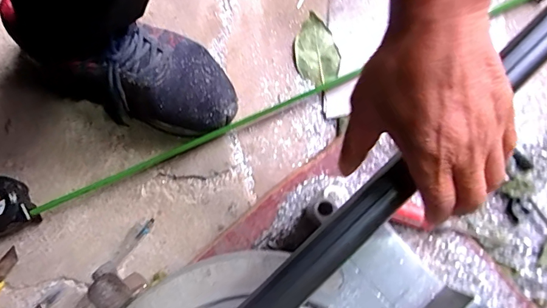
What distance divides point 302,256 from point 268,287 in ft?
0.154

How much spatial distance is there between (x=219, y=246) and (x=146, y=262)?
10.1 centimetres

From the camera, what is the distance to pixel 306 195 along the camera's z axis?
1.586 feet

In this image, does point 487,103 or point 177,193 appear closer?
point 487,103

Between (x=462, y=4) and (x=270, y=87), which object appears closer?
(x=462, y=4)

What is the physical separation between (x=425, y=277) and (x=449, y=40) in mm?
236

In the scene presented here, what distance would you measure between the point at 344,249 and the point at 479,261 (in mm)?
226

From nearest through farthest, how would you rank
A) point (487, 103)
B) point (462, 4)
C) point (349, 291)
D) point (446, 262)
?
point (462, 4), point (487, 103), point (349, 291), point (446, 262)

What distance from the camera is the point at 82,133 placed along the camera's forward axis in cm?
54.0

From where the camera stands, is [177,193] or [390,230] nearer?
[390,230]

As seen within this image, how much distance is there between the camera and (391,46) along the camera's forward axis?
276mm

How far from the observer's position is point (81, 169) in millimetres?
532

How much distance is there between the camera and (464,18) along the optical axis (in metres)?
0.252

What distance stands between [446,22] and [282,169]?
305 millimetres

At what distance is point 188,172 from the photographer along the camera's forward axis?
20.63 inches

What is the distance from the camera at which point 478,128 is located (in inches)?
10.75

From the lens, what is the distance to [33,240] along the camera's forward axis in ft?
1.687

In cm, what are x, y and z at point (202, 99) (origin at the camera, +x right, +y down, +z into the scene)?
(-8.2, -6.3, 49.6)

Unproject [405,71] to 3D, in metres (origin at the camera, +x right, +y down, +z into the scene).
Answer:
(0.084, -0.052, 0.264)

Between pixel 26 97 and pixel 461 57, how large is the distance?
0.520m

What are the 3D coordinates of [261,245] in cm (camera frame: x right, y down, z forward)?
(-1.3, 10.4, 47.4)

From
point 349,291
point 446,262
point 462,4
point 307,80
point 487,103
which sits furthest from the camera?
point 307,80

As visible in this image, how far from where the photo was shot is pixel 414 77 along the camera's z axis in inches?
10.36
